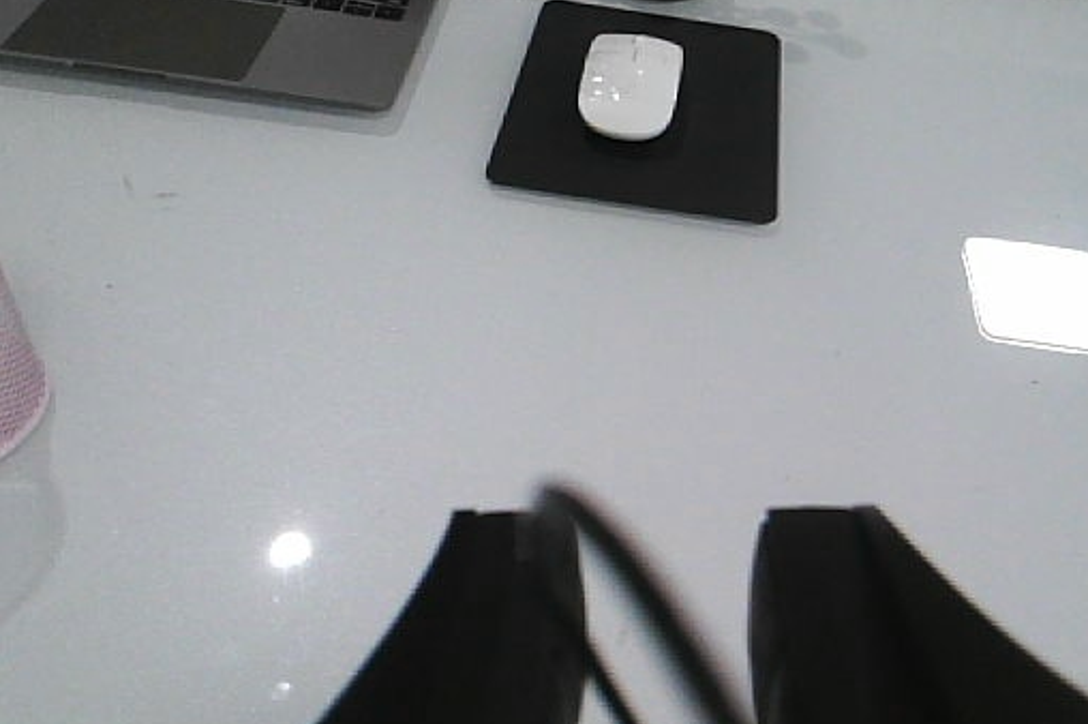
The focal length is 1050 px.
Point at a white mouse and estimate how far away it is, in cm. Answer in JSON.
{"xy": [632, 71], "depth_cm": 63.1}
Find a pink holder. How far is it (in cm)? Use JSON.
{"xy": [3, 371], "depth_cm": 40.9}
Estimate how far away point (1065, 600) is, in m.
0.430
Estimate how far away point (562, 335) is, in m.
0.504
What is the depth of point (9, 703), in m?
0.356
